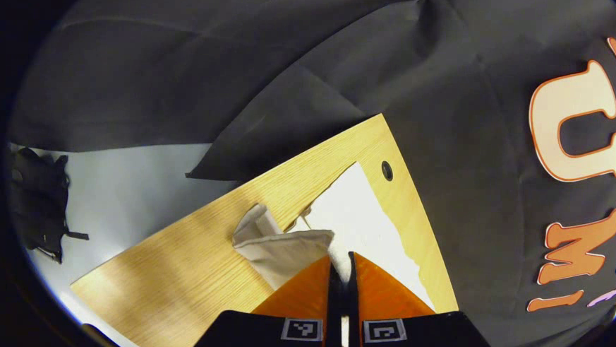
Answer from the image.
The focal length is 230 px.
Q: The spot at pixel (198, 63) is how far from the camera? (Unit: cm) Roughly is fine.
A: 40 centimetres.
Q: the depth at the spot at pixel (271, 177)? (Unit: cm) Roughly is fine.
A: 30 centimetres.
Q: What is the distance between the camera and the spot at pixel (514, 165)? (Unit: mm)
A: 413 millimetres.
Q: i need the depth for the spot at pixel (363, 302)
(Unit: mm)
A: 81 millimetres.
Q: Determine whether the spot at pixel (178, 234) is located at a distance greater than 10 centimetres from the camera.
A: Yes.
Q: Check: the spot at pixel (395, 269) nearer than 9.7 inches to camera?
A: No.
